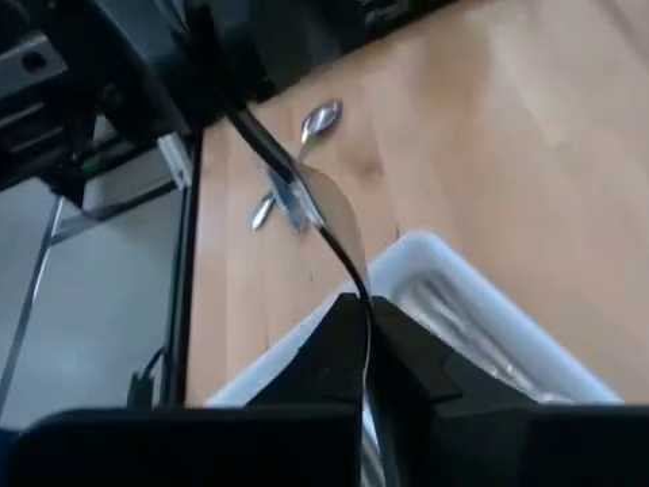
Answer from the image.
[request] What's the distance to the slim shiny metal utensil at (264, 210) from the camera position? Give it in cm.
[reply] 50 cm
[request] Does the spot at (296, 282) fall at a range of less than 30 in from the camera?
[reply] Yes
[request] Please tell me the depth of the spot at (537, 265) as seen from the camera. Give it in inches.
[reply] 13 in
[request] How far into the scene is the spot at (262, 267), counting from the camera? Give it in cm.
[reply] 46 cm
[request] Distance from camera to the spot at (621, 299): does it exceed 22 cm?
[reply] Yes
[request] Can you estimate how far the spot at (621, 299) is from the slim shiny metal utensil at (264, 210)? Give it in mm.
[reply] 345 mm
